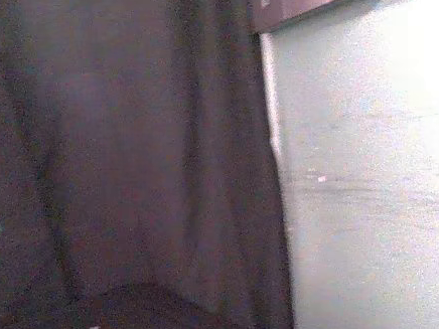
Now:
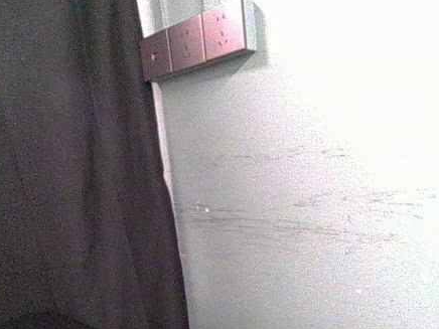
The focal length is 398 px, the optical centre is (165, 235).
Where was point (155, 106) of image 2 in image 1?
[264, 61]
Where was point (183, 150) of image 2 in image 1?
[296, 110]
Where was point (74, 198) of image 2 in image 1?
[174, 166]
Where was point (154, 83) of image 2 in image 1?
[264, 34]
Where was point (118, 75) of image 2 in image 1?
[224, 29]
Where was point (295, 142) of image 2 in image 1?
out of view
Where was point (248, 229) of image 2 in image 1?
[371, 202]
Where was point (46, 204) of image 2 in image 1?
[147, 172]
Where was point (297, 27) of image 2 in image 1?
out of view
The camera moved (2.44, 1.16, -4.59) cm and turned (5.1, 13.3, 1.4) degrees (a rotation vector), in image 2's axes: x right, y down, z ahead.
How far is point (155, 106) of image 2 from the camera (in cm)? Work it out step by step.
Match in image 1: (264, 61)
Lens distortion: small
With the camera's turn undone = (264, 61) rotated by (-5.1, -13.3, -1.4) degrees = (164, 105)
Shift in x = 164 - 155 = 9 px, too small to triangulate
Estimated depth ≈ 90.4 cm
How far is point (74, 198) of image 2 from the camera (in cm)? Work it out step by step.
Match in image 1: (174, 166)
Lens distortion: small
With the camera's turn undone = (174, 166) rotated by (-5.1, -13.3, -1.4) degrees = (79, 202)
Shift in x = 79 - 74 = 5 px, too small to triangulate
Estimated depth ≈ 88.3 cm
